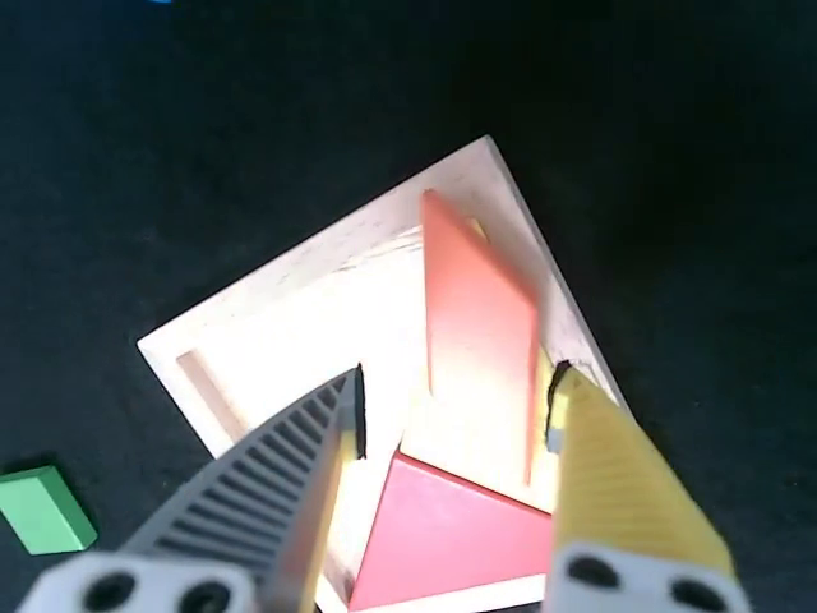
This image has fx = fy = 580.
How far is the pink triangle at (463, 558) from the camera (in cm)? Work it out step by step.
True span ≈ 4.8 cm
Endpoints: (372, 531), (526, 577)
Span in pixels = √((526 − 372)² + (577 − 531)²) = 161 px
Distance from the camera = focal length × true span / span in pixels = 580 × 4.8 / 161 = 17.3 cm
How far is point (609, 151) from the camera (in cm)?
12.8
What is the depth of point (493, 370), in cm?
14.1
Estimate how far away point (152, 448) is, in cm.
21.2
